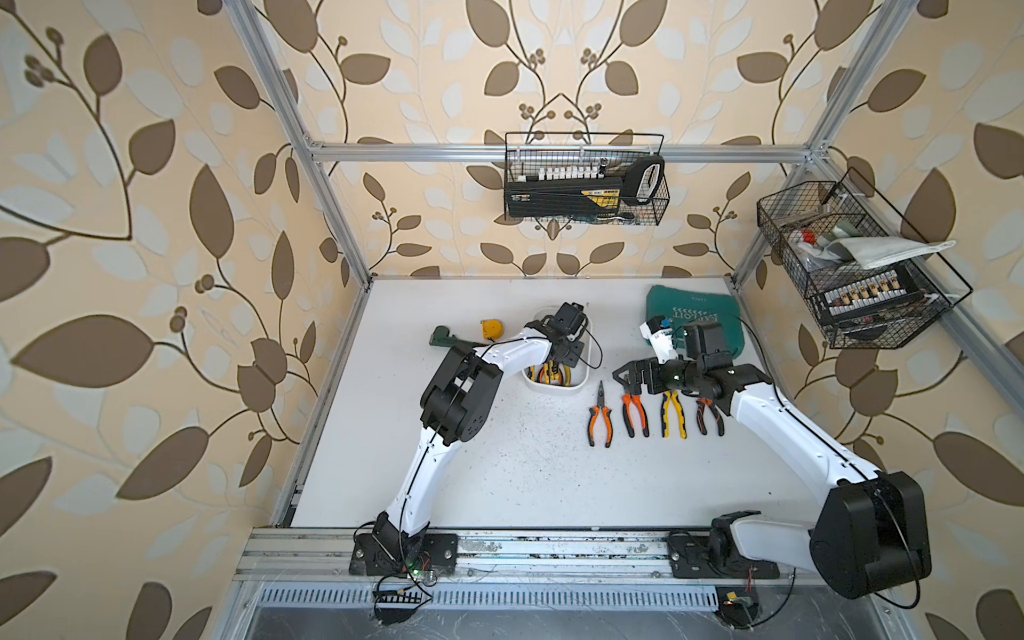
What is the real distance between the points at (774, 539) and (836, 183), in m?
0.727
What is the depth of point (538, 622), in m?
0.691
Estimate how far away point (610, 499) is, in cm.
83.7
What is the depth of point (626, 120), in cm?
88.7
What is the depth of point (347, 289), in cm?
118.3
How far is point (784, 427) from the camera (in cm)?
51.1
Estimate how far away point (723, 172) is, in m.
0.991
